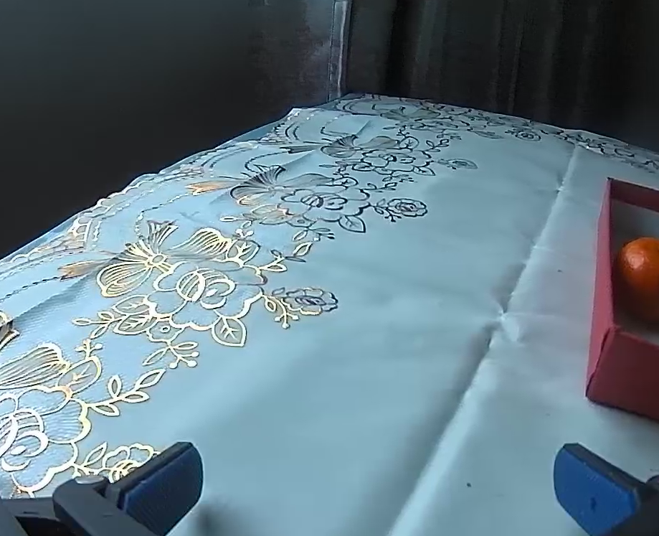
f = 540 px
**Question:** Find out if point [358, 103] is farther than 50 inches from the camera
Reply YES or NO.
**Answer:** NO

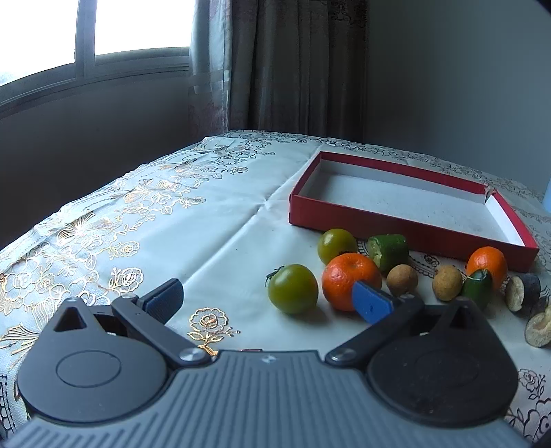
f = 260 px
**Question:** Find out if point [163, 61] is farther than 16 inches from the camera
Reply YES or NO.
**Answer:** YES

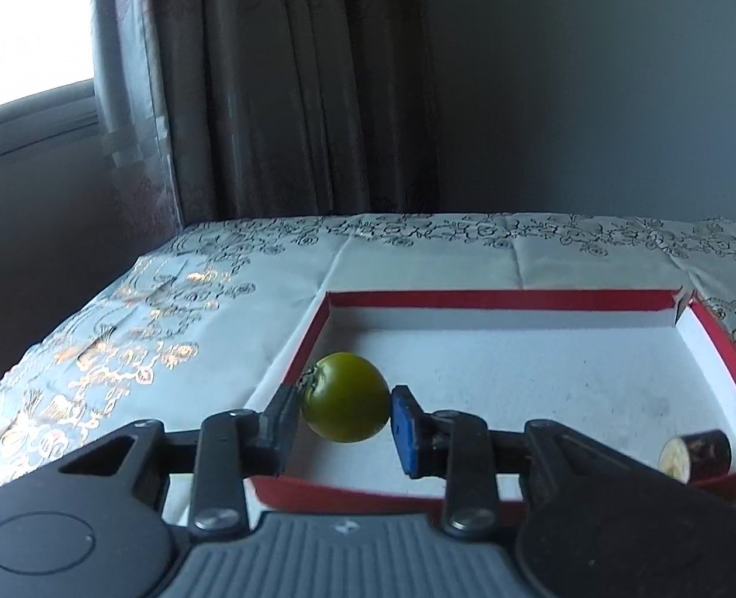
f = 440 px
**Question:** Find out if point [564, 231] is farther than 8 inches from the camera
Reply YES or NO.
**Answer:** YES

